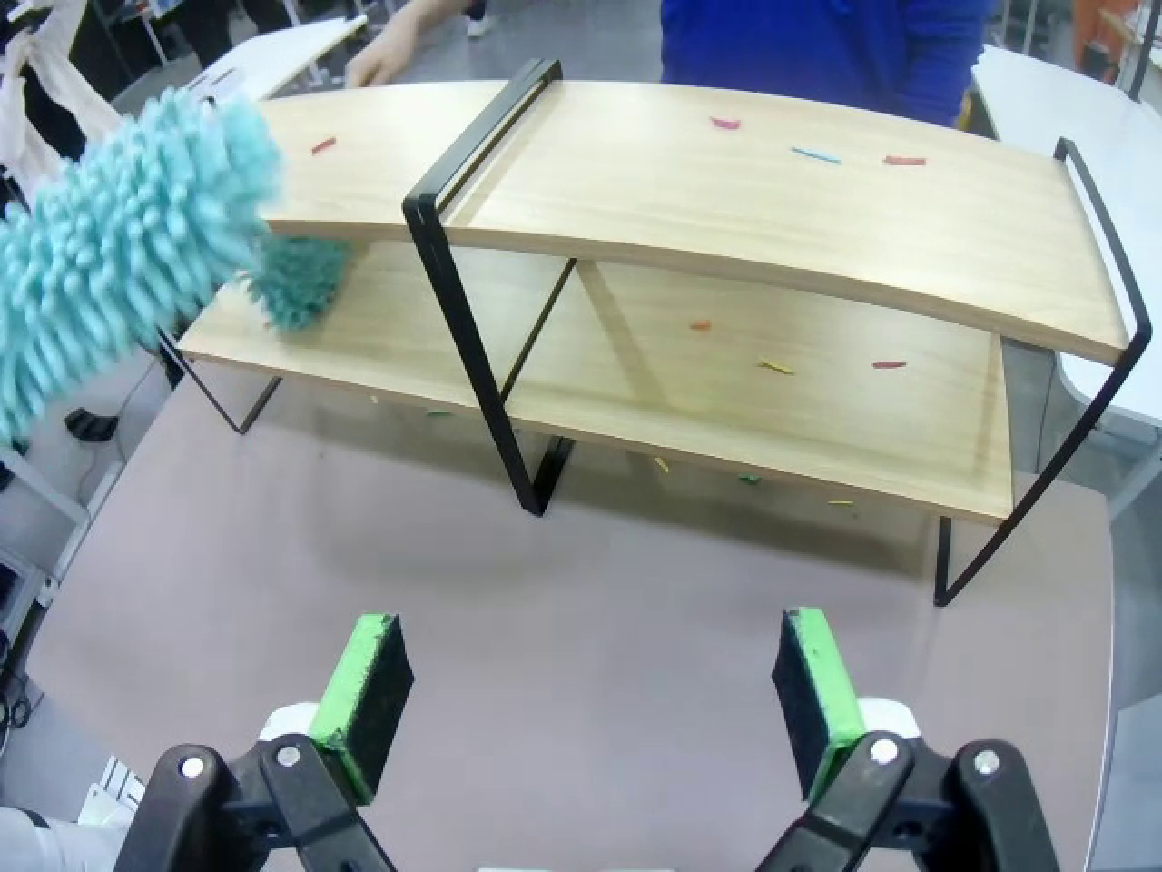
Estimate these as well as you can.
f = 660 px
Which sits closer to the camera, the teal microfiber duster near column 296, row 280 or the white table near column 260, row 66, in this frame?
The teal microfiber duster is in front.
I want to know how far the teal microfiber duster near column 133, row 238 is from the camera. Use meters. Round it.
Roughly 0.21 m.
